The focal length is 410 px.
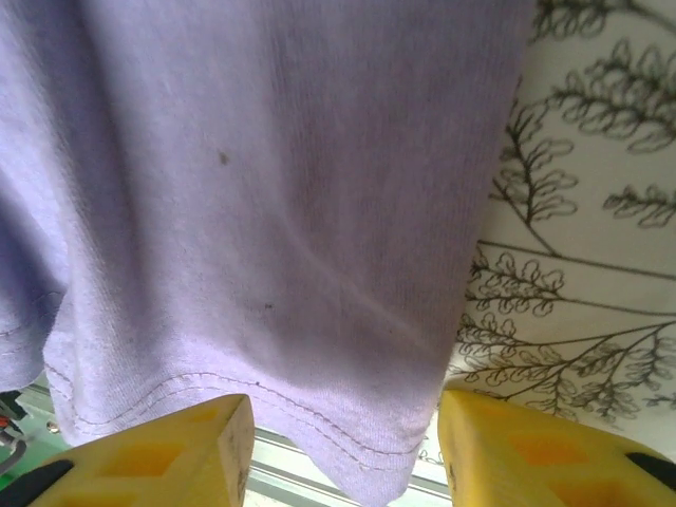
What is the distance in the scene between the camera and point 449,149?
0.186 feet

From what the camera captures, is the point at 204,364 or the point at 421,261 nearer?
the point at 421,261

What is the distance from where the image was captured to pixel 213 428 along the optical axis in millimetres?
73

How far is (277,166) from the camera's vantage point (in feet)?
0.23

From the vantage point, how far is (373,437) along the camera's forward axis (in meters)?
0.10

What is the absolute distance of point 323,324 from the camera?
88 mm

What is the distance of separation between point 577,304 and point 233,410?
0.07 m

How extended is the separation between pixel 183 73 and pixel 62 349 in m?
0.10

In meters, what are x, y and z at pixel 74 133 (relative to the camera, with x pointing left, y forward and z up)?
(0.049, 0.075, 0.022)

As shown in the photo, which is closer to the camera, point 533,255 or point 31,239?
point 533,255

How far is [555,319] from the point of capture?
0.07m

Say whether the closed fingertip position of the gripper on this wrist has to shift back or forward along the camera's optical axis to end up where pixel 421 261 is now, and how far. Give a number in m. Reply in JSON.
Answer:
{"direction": "back", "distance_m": 0.025}

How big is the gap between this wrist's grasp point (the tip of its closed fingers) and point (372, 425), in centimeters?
0.7

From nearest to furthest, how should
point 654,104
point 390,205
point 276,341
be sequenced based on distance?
point 654,104, point 390,205, point 276,341

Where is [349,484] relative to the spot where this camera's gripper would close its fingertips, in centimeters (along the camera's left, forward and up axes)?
(-0.1, 1.4, -2.5)

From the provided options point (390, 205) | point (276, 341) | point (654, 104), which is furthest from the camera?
point (276, 341)

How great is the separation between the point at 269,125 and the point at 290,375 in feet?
0.20

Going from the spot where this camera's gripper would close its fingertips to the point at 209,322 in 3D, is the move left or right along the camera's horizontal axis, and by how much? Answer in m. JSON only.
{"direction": "left", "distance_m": 0.035}

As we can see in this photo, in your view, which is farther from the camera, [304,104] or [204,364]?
[204,364]

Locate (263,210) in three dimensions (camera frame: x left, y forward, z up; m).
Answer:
(0.015, 0.078, 0.008)

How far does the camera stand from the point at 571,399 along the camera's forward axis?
7.8 cm

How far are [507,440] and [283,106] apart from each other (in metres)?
0.07

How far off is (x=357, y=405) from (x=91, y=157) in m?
0.07

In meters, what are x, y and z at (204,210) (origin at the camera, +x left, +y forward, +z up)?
(0.028, 0.085, 0.009)

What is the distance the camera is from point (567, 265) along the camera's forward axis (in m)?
0.06

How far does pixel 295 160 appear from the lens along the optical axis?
2.64 inches

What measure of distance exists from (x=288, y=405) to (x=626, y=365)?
0.08m
